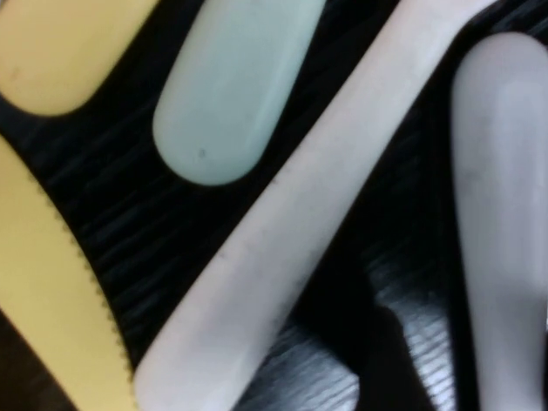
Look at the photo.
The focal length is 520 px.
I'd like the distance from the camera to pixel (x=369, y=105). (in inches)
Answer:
4.1 inches.
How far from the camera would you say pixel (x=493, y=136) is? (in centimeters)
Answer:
10.4 centimeters.
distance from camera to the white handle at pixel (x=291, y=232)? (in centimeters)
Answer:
10.6 centimeters.
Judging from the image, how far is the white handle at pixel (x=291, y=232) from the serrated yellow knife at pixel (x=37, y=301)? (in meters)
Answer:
0.055 meters.
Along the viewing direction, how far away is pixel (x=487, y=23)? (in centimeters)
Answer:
10.5 centimeters.
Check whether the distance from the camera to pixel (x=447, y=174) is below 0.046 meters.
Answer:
No.
